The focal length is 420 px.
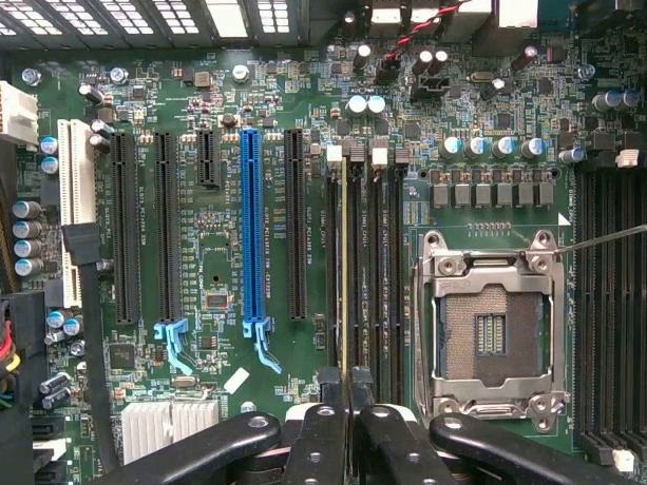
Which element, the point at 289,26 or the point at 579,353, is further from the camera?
the point at 579,353

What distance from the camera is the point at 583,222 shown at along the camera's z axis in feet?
0.691

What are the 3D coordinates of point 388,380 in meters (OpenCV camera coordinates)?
(0.033, 0.069, 0.207)

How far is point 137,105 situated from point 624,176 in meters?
0.245

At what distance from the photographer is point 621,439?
20.8cm

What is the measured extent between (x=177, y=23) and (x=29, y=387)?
0.590ft

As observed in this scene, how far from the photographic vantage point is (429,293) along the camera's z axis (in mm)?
209

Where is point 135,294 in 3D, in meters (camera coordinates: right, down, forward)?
(-0.092, 0.026, 0.201)

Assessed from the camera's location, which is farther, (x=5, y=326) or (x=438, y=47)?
(x=438, y=47)

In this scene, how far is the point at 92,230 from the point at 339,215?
0.116m

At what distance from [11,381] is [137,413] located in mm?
55

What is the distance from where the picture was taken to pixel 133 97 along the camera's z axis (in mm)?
204

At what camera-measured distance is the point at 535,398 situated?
0.680 ft

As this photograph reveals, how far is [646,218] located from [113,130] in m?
0.271

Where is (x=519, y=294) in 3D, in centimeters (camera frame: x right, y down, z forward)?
(9.9, 2.6, 20.9)

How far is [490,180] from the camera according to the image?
210mm

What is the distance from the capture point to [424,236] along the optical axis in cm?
21.0

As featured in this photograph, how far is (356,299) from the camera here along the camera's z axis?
207mm

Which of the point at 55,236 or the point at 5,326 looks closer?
the point at 5,326

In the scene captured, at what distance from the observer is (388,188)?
207 mm

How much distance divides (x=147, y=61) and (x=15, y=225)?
0.102 metres
